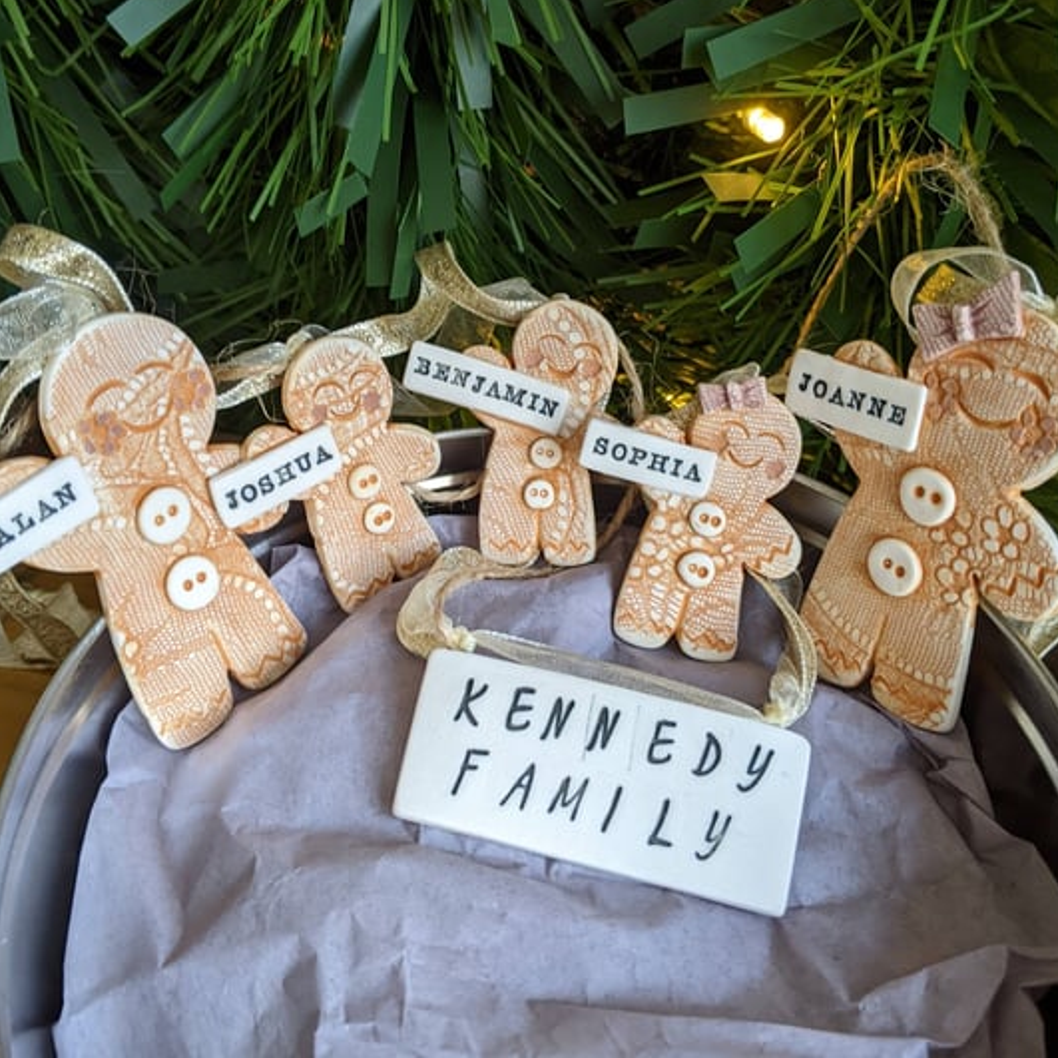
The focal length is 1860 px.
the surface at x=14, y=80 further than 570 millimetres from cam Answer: Nope.
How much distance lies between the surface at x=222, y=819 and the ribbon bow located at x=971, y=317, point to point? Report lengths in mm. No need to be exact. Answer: Approximately 176 millimetres.
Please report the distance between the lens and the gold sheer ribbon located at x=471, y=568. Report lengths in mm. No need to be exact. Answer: Approximately 388 millimetres.
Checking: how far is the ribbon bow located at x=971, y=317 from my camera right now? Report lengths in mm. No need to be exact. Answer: Approximately 358 millimetres.
